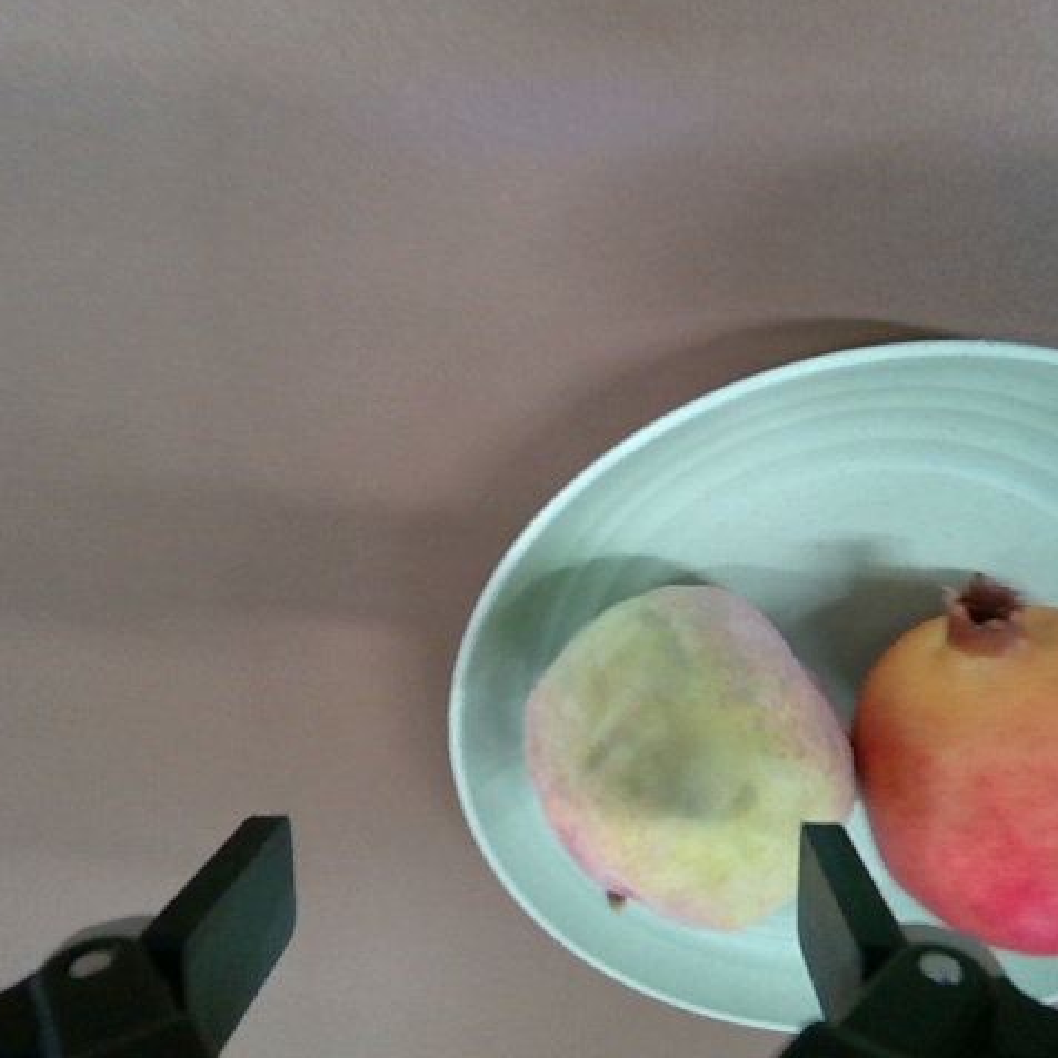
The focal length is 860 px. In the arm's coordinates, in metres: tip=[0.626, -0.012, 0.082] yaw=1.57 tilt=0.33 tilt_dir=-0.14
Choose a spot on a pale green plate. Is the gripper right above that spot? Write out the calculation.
Pale green plate: pixel (894, 470)
Spot straight below the gripper: (565, 744)
Gap right in the image ≈ 0.078 m
Gap up in the image ≈ 0.046 m
Image right, in the arm's axes = (cos(yaw), sin(yaw)) = (cos(1.57), sin(1.57)) = (0.001, 1.000)
Image up, in the arm's axes = (-sin(yaw), cos(yaw)) = (-1.000, 0.001)
Move = gap right · image right + gap up · image up = 0.078 · (0.001, 1.000) + 0.046 · (-1.000, 0.001) = (-0.046, 0.078) m
Goal = tip + move = (0.626, -0.012) + (-0.046, 0.078) = (0.580, 0.066) m
Length of the move = √((-0.046)² + 0.078²) = 0.091 m
Lined up (within 0.02 m)? 0.091 ≥ 0.02, so no
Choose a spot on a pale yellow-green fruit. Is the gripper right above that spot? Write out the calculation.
Pale yellow-green fruit: pixel (687, 754)
Spot straight below the gripper: (565, 744)
Gap right in the image ≈ 0.026 m
Gap up in the image ≈ 0.004 m
Image right, in the arm's axes = (cos(yaw), sin(yaw)) = (cos(1.57), sin(1.57)) = (0.001, 1.000)
Image up, in the arm's axes = (-sin(yaw), cos(yaw)) = (-1.000, 0.001)
Move = gap right · image right + gap up · image up = 0.026 · (0.001, 1.000) + 0.004 · (-1.000, 0.001) = (-0.004, 0.026) m
Goal = tip + move = (0.626, -0.012) + (-0.004, 0.026) = (0.622, 0.014) m
Length of the move = √((-0.004)² + 0.026²) = 0.026 m
Lined up (within 0.02 m)? 0.026 ≥ 0.02, so no
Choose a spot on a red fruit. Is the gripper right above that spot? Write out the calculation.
Red fruit: pixel (1034, 774)
Spot straight below the gripper: (565, 744)
Gap right in the image ≈ 0.097 m
Gap up in the image ≈ 0.001 m
Image right, in the arm's axes = (cos(yaw), sin(yaw)) = (cos(1.57), sin(1.57)) = (0.001, 1.000)
Image up, in the arm's axes = (-sin(yaw), cos(yaw)) = (-1.000, 0.001)
Move = gap right · image right + gap up · image up = 0.097 · (0.001, 1.000) + 0.001 · (-1.000, 0.001) = (-0.001, 0.097) m
Goal = tip + move = (0.626, -0.012) + (-0.001, 0.097) = (0.625, 0.085) m
Length of the move = √((-0.001)² + 0.097²) = 0.097 m
Lined up (within 0.02 m)? 0.097 ≥ 0.02, so no
